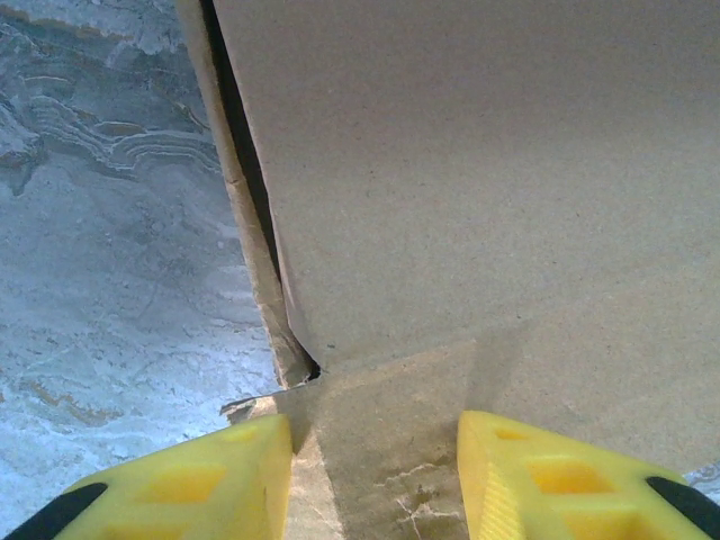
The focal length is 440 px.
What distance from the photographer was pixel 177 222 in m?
0.17

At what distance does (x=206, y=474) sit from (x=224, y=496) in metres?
0.01

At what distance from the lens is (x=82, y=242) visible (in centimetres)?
16.3

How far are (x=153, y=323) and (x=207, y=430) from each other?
0.05 metres

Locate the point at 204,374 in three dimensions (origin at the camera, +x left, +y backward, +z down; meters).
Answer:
(0.063, -0.171, 0.040)

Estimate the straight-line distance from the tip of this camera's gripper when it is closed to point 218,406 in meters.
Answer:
0.10

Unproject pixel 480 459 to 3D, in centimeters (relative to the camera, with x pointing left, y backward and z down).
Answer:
(-2.0, -7.6, 3.2)

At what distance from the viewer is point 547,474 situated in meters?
0.07

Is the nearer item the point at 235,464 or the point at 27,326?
the point at 235,464

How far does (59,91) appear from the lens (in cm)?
16.2

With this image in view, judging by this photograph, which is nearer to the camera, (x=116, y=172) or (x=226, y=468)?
(x=226, y=468)

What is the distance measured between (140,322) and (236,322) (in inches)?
1.40

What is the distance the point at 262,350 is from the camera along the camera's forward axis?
6.93 inches

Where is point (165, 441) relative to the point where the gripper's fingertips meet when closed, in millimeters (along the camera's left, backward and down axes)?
(77, -74, 30)

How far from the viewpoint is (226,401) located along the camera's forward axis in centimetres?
17.2

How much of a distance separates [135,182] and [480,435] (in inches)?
6.06

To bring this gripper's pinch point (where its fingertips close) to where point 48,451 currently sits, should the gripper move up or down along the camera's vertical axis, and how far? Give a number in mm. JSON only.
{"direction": "down", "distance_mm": 30}

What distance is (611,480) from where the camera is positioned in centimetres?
6.3

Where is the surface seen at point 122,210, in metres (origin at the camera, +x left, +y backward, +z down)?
(0.092, -0.166, -0.023)

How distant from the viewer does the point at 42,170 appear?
0.16m

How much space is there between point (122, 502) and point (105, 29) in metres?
0.18

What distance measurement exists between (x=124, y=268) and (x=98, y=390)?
46 mm

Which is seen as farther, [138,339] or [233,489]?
[138,339]

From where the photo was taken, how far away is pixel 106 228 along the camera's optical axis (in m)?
0.16

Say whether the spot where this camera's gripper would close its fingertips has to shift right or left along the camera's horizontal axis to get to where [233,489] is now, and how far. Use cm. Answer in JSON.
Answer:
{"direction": "left", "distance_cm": 2.0}
